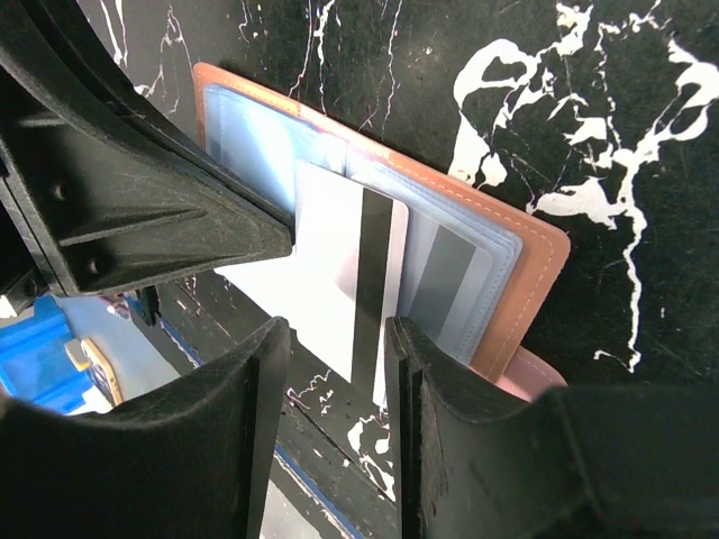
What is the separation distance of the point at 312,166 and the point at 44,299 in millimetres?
726

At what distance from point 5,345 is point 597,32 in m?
0.823

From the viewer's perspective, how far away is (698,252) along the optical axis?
9.4 centimetres

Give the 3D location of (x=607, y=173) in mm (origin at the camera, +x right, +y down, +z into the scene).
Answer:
(56, -23, 100)

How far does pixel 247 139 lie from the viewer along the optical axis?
17.4cm

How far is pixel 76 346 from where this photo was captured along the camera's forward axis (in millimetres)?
715

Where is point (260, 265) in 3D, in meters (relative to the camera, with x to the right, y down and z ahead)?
(-0.046, -0.004, 0.205)

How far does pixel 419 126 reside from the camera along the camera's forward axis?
0.419ft

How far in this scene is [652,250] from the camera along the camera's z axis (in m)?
0.100

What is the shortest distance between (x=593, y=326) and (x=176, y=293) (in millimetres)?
287

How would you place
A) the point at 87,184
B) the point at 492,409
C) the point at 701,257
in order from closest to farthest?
the point at 492,409
the point at 701,257
the point at 87,184

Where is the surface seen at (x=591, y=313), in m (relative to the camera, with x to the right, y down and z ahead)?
(0.061, 0.011, 0.116)

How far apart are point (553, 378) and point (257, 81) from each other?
0.146m

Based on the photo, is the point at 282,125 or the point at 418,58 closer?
the point at 418,58

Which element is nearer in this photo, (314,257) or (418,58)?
(418,58)

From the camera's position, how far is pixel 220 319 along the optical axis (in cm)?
28.6

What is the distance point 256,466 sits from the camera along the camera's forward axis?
0.105 meters

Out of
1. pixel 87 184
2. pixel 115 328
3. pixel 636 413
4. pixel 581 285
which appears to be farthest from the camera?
pixel 115 328

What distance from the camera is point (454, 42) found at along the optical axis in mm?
111

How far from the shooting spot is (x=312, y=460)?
0.286 metres

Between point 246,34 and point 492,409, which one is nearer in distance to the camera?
point 492,409

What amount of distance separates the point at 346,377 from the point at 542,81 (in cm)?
13.3

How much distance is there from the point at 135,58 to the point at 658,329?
0.814ft
